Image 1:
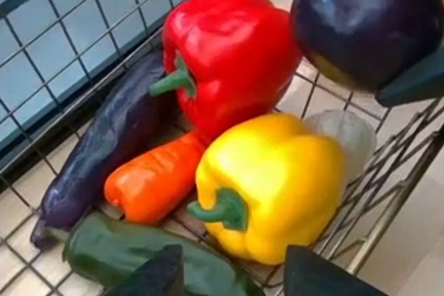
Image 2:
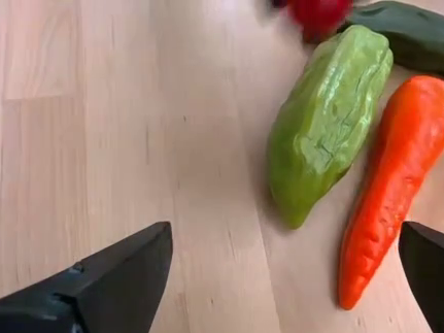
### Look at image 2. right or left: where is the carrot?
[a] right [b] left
a

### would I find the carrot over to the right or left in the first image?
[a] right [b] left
b

